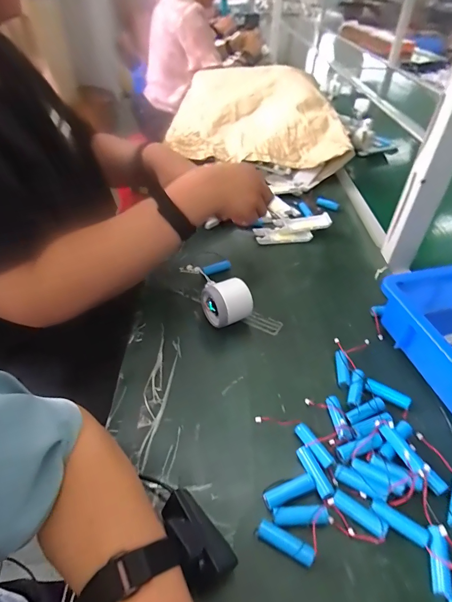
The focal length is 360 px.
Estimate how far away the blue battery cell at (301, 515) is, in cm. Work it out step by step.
Edges: (273, 517), (328, 514)
Physical size ~ 5.1 cm
Apparent size = sqrt((328 - 273)**2 + (517 - 514)**2) = 55 px
Depth = focal length * physical size / apparent size = 360 * 5.1 / 55 = 33.4 cm
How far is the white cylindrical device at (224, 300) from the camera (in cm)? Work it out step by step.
Edges: (201, 303), (253, 303)
Physical size ~ 7.4 cm
Apparent size = 253 - 201 = 52 px
Depth = focal length * physical size / apparent size = 360 * 7.4 / 52 = 51.2 cm
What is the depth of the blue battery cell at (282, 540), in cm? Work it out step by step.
Edges: (258, 526), (314, 560)
Physical size ~ 5.7 cm
Apparent size = sqrt((314 - 258)**2 + (560 - 526)**2) = 66 px
Depth = focal length * physical size / apparent size = 360 * 5.7 / 66 = 31.1 cm
